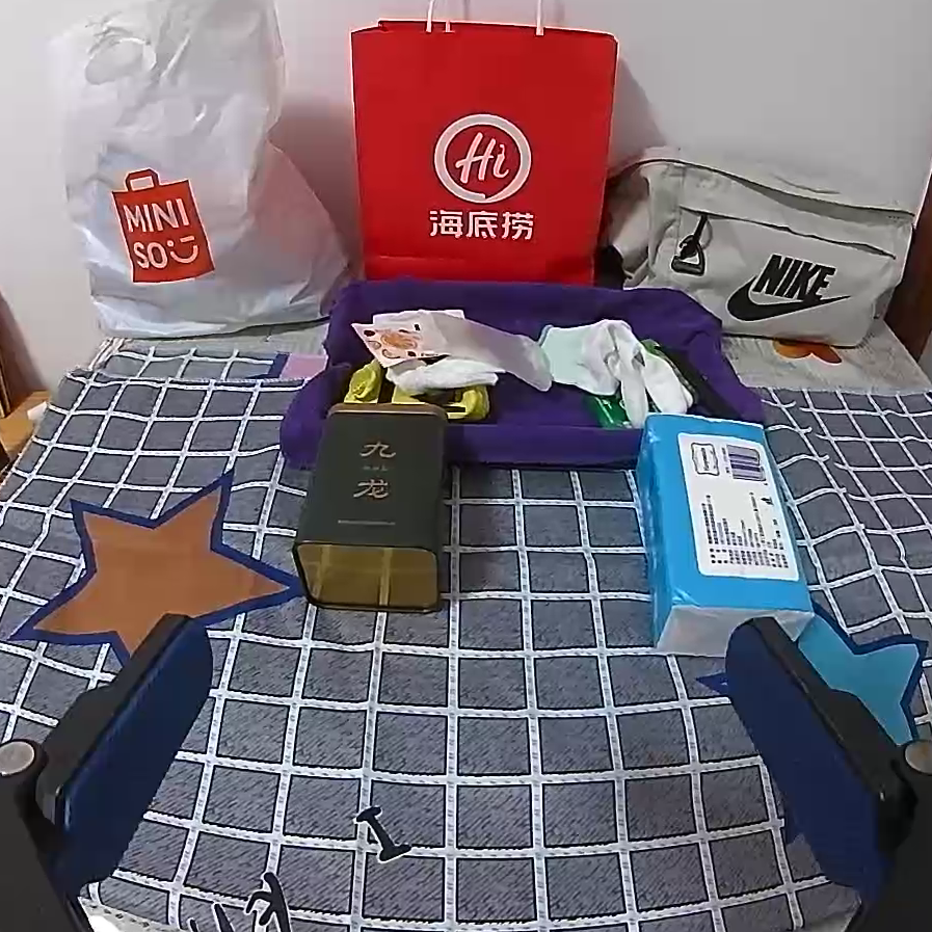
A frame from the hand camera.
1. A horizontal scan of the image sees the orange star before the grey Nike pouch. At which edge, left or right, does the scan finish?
right
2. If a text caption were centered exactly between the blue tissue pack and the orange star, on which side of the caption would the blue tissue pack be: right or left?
right
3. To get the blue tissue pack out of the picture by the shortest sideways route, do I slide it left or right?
right
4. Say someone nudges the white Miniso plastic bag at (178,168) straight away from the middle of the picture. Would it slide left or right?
left
